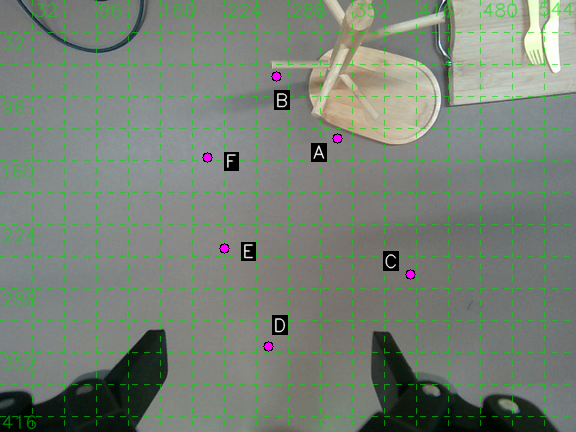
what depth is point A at Point A sits about 59.0 cm away.
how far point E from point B Around 31.0 cm, point to point.
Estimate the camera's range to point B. It's 57.4 cm away.
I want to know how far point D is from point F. Straight line: 37.1 cm.
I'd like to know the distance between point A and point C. Roughly 27.9 cm in a straight line.
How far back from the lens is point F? Somewhere near 60.1 cm.
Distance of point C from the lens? Looks like 63.2 cm.
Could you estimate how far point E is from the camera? That's 63.0 cm.
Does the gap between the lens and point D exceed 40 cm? yes
